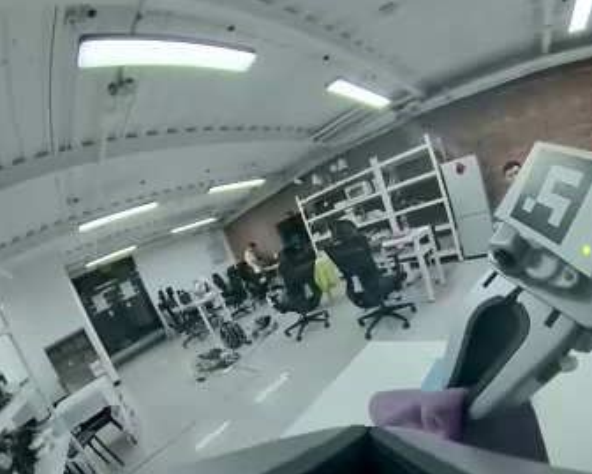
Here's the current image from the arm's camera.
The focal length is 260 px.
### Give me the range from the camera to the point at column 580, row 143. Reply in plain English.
The image puts the point at column 580, row 143 at a depth of 2.47 metres.

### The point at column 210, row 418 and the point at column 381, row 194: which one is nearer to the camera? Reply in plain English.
The nearer to the camera, of the point at column 210, row 418 and the point at column 381, row 194, is the point at column 210, row 418.

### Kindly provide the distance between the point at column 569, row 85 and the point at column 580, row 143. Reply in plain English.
A string stretched from the point at column 569, row 85 to the point at column 580, row 143 would measure 0.88 metres.

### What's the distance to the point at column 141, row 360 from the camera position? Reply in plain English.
The point at column 141, row 360 has a depth from the camera of 5.29 metres.

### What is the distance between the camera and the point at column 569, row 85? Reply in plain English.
The point at column 569, row 85 lies at roughly 2.42 metres from the camera.

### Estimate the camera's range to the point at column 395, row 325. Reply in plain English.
The camera is separated from the point at column 395, row 325 by 2.44 metres.

